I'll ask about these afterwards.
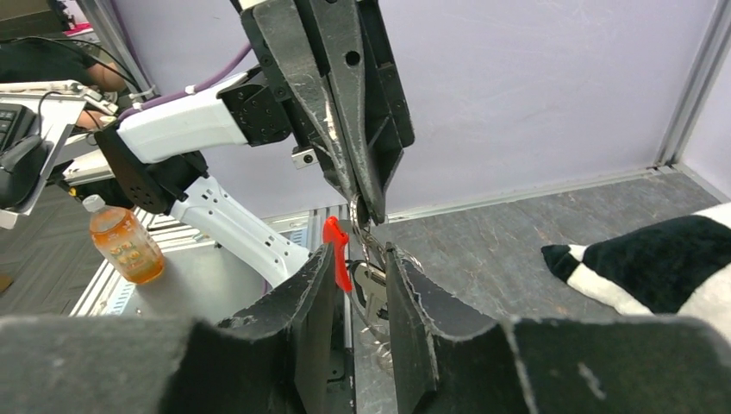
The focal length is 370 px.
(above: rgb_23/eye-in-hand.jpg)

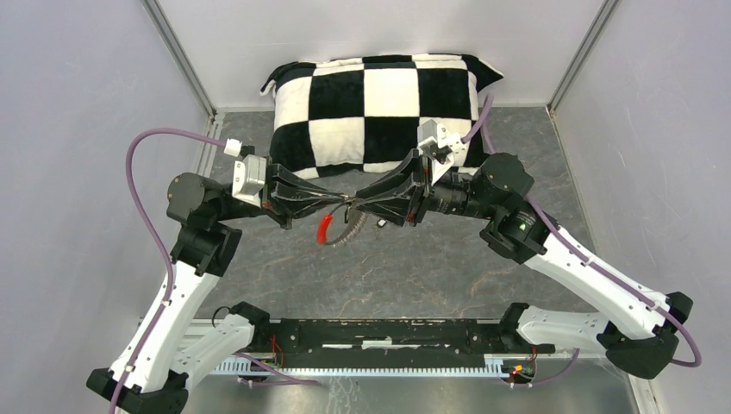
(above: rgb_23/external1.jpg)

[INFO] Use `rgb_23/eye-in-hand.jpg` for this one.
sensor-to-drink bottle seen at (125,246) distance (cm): 72.1
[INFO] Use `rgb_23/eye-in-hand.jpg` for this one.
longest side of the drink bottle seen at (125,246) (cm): 20.7
